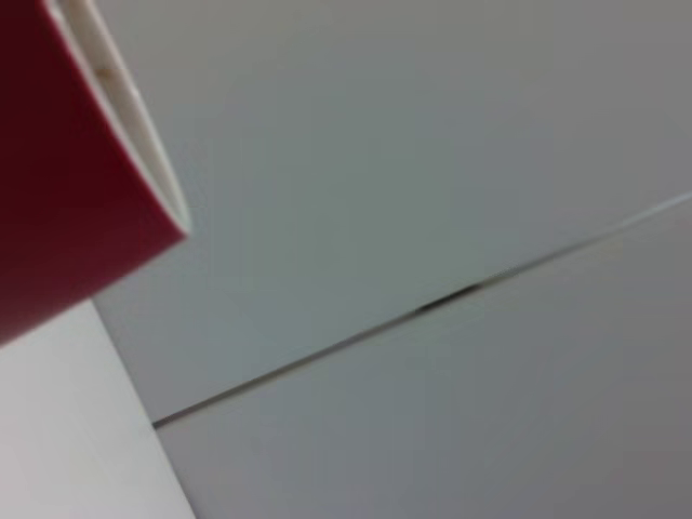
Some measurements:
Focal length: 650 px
Q: Estimate the camera's range to the spot at pixel x=224, y=180.
(a) 15.4 centimetres
(b) 41.7 centimetres
(c) 25.4 centimetres
A: b
Q: Give an estimate of the distance between the spot at pixel x=487, y=479 and the spot at pixel x=224, y=82.
(a) 32.2 centimetres
(b) 70.4 centimetres
A: a
Q: How far off is the spot at pixel x=348, y=58 from whoever took this picture?
(a) 132.5 centimetres
(b) 61.7 centimetres
(c) 90.4 centimetres
(d) 42.1 centimetres
A: d
Q: In this picture, how far from the camera is the spot at pixel x=323, y=385?
(a) 44.2 centimetres
(b) 20.8 centimetres
(c) 94.1 centimetres
(d) 200.2 centimetres
A: a
